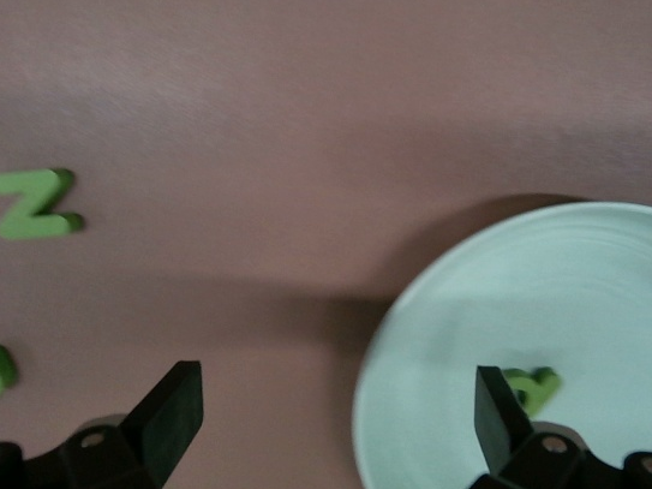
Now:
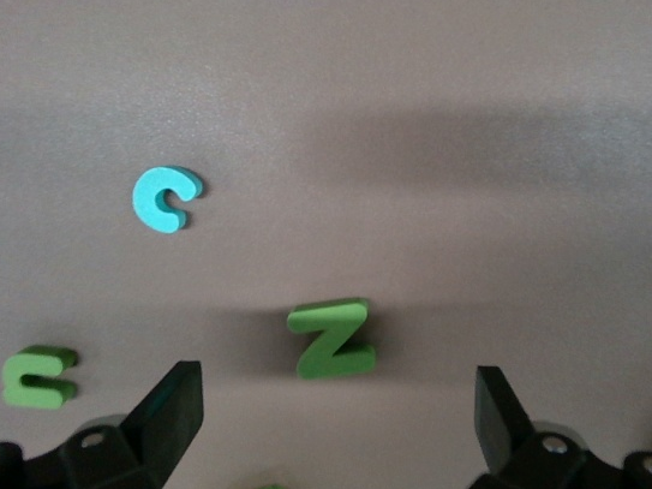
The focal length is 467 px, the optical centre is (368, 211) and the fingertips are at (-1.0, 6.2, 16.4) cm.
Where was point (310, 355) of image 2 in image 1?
[10, 215]
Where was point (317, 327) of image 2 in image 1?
[14, 189]
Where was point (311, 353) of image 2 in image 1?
[11, 214]
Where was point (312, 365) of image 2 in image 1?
[13, 225]
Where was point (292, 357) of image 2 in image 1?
out of view
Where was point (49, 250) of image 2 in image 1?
out of view
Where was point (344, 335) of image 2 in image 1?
[38, 198]
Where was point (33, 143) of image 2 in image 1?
out of view
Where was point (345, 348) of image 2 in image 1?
[44, 213]
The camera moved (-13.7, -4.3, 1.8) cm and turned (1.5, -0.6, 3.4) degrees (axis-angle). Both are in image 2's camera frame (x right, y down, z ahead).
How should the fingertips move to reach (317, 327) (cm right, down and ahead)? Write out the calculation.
Match in image 1: (14, 189)
Lens distortion: small
Without the rotation = (14, 189) rotated by (-1.5, 0.6, -3.4) degrees = (21, 222)
Parallax in x = 21 - 317 = -296 px
Pixels from centre = 21 - 368 = -347 px
Depth = (focal length × move right - pixels from centre × move ahead) / parallax = (467 × (-13.7) - (-347) × 1.8) / (-296) = (-6397.9 - (-624.6)) / (-296) = -5773.3 / (-296) = 19.5 cm
Right of the camera = (x - centre x) × depth / focal length = (317 - 368) × 19.5 / 467 = -2.1 cm
Down from the camera = (y - centre y) × depth / focal length = (327 - 211) × 19.5 / 467 = 4.8 cm
Offset = (right, down, depth) - fingertips = (-2.1, 4.8, 19.5) - (-1.0, 6.2, 16.4) = (-1.1, -1.4, 3.1) cm
Between the fingers? no
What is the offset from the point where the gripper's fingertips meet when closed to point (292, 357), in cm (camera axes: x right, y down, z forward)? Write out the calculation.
Match in image 1: out of view, so can't triangulate
Depth ≈ 19.4 cm
Right of the camera = (x - centre x) × depth / focal length = (292 - 368) × 19.4 / 467 = -3.2 cm
Down from the camera = (y - centre y) × depth / focal length = (357 - 211) × 19.4 / 467 = 6.1 cm
Offset = (right, down, depth) - fingertips = (-3.2, 6.1, 19.4) - (-1.0, 6.2, 16.4) = (-2.2, -0.1, 3.0) cm
Between the fingers? no
